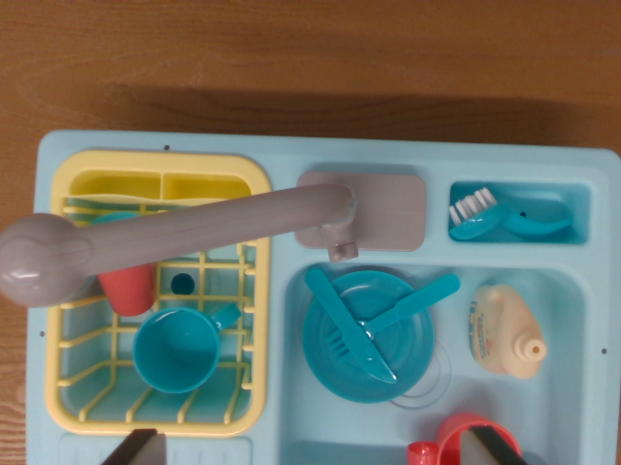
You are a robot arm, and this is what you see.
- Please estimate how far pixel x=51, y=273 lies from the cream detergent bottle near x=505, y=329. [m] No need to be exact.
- Approximately 0.28 metres.
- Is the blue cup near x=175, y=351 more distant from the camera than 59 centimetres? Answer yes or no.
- no
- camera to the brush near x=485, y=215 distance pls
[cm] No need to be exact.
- I'd estimate 38 centimetres.
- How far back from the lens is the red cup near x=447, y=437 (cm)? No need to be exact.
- Roughly 42 centimetres.
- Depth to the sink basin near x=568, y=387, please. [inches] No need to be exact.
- It's 16 inches away.
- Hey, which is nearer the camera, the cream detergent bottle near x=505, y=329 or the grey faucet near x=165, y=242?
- The grey faucet is the nearer one.
